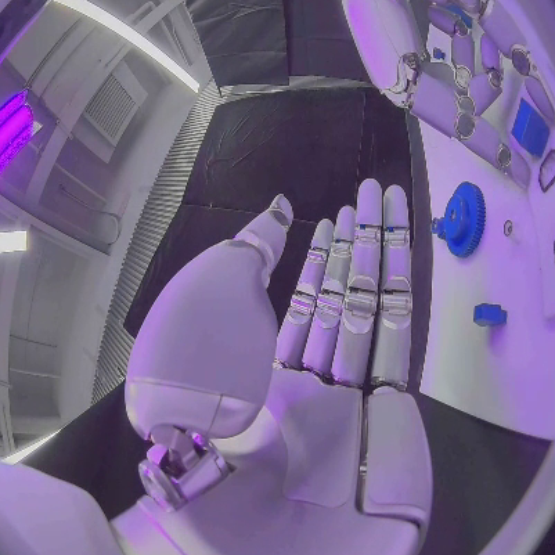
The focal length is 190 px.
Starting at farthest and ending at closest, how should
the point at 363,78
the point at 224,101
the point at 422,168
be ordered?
the point at 224,101, the point at 363,78, the point at 422,168

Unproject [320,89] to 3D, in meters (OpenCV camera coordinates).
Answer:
(0.286, -0.928, 0.915)

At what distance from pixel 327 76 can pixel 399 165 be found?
28.88 inches

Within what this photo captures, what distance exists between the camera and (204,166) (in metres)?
1.068

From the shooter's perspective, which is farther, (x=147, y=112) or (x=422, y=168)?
(x=147, y=112)

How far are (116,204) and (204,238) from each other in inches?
51.15

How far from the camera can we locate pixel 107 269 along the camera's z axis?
50.32 inches

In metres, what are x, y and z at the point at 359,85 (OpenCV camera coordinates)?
(0.524, -0.928, 0.848)

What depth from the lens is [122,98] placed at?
1.203 metres

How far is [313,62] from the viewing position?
2.861 feet

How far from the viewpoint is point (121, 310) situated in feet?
3.753

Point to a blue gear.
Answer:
[460,219]

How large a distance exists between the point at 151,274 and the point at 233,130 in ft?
3.036

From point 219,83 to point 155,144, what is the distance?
943 millimetres

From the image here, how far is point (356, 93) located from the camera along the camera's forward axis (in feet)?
2.734

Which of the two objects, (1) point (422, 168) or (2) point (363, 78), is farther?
(2) point (363, 78)

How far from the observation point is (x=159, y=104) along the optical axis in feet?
5.041

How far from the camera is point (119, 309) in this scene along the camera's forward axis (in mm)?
1153
